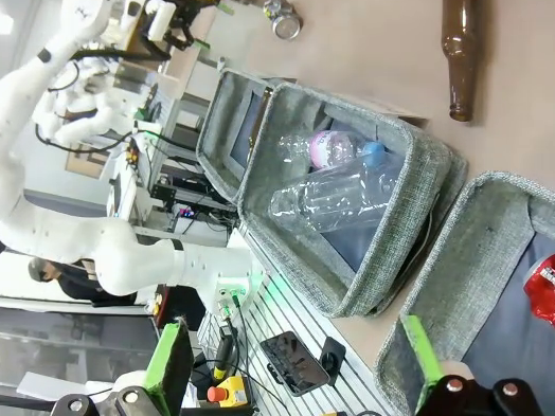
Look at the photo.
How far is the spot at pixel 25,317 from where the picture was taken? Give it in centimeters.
298
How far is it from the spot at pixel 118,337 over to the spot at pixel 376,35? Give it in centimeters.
360
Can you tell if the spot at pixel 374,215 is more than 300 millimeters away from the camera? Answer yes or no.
yes
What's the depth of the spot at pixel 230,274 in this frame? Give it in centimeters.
97
